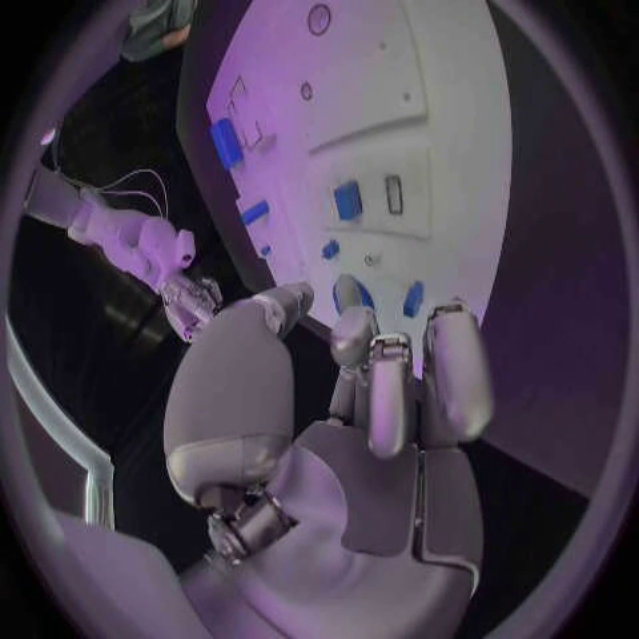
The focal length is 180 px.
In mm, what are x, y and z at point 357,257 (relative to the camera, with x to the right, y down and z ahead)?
(37, -55, 190)

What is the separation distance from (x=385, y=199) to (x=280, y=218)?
0.16 metres

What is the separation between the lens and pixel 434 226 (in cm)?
11.2

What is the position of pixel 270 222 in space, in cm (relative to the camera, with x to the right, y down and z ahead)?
(-8.1, -12.0, 25.5)

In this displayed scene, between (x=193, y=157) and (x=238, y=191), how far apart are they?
276 millimetres

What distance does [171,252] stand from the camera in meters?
0.26

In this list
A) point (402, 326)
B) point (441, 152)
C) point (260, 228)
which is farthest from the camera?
point (260, 228)

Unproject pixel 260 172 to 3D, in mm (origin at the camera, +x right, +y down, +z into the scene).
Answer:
(-88, -165, 209)

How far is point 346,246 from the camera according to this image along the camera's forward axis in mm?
192

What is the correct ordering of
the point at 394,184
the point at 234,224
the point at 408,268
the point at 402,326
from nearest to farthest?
the point at 394,184 → the point at 408,268 → the point at 402,326 → the point at 234,224

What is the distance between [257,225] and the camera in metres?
0.29

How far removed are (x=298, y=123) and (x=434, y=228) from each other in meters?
0.14

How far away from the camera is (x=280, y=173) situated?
18.6 cm

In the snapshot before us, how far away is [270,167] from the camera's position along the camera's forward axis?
19.0 centimetres

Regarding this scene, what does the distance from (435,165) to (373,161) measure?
45 millimetres

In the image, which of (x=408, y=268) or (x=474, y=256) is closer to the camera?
(x=474, y=256)

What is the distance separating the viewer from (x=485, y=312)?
0.11m

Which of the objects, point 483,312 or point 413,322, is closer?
point 483,312

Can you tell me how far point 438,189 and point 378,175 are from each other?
0.04 metres

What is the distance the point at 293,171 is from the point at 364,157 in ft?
0.30

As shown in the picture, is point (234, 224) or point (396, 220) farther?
point (234, 224)

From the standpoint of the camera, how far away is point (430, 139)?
79 mm

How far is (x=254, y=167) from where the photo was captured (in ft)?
0.69
